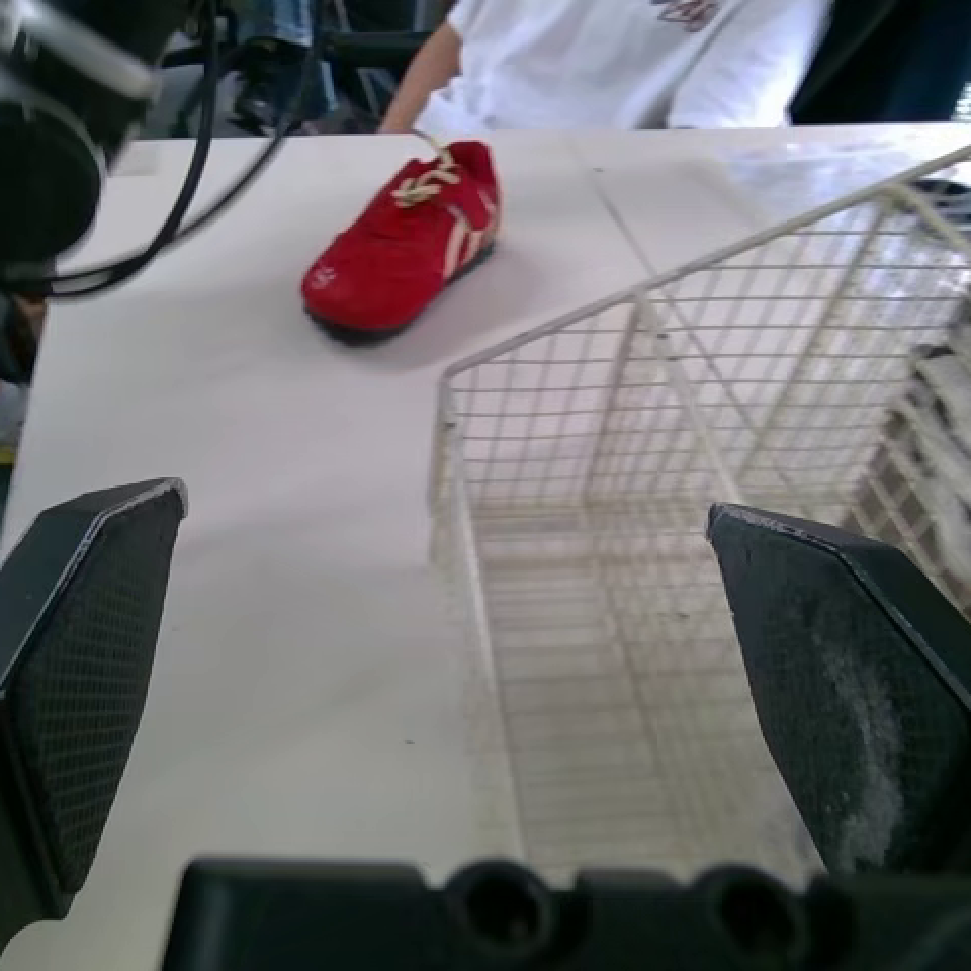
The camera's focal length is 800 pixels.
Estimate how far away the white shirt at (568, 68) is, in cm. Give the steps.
Actual size ~ 45.7 cm
Endpoints: (409, 68), (806, 68)
Size in the image = 806 - 409 = 397 px
Distance from the camera = focal length * actual size / size in the image = 800 * 45.7 / 397 = 92.1 cm
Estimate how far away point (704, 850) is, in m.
0.263
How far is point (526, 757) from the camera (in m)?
0.286
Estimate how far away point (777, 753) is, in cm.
8.3
